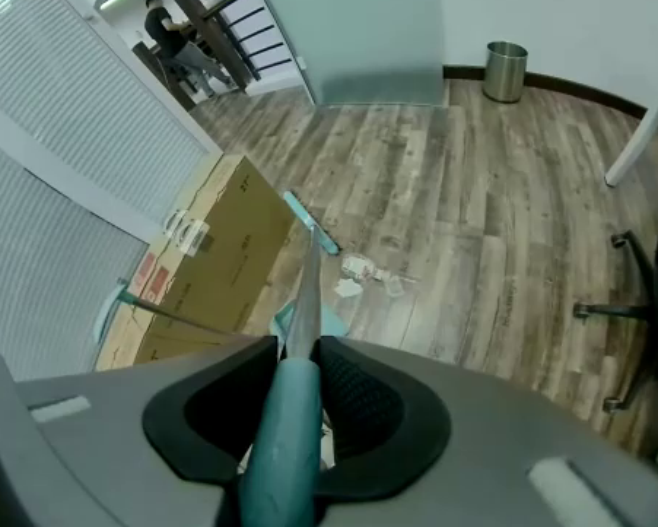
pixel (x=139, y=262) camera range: 68 cm
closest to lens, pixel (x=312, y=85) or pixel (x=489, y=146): Pixel (x=489, y=146)
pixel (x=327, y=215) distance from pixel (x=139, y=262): 85 cm
